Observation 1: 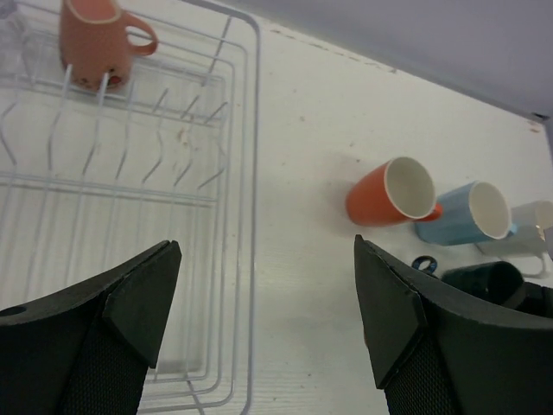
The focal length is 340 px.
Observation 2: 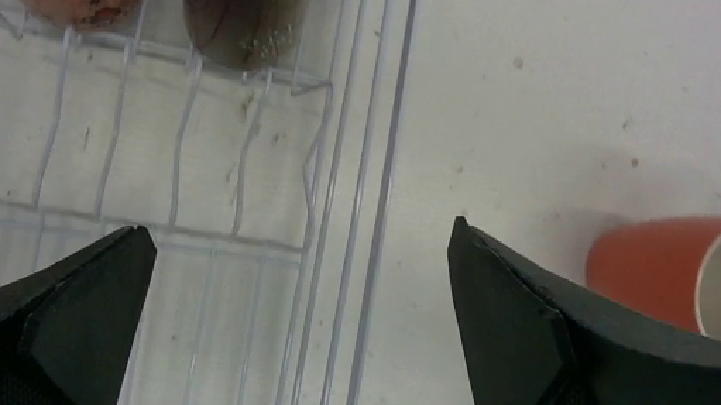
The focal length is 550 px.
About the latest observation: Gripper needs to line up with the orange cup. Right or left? right
